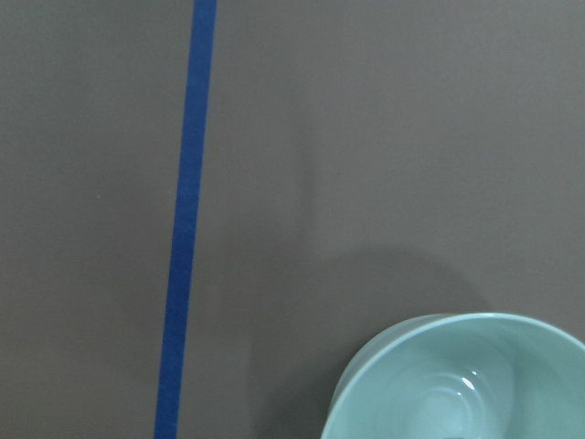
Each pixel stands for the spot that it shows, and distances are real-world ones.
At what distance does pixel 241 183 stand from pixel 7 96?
109 mm

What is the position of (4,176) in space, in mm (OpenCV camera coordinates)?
(-126, -20, 185)

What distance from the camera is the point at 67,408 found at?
0.19 metres

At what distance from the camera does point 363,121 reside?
0.627ft

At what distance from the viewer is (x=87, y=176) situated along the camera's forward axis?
18.7 cm

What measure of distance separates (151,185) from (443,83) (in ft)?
0.46

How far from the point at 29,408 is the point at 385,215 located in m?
0.18

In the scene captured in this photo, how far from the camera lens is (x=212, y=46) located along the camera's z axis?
0.19m

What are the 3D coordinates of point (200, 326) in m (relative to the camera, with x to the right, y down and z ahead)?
(-0.041, 0.047, 0.189)

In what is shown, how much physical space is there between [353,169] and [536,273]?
0.319 feet

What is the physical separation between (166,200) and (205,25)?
3.12 inches

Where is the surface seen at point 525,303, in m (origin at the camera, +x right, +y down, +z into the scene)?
(0.107, 0.037, 0.195)

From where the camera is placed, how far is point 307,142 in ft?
0.62

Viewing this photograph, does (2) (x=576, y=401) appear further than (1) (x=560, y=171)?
No

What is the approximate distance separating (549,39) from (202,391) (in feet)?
0.74

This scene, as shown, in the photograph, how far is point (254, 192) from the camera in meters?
0.19

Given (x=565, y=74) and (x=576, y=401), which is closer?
(x=576, y=401)

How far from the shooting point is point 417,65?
0.19 metres

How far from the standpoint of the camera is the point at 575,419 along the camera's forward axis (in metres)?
0.17

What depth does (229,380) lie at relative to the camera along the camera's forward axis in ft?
0.62
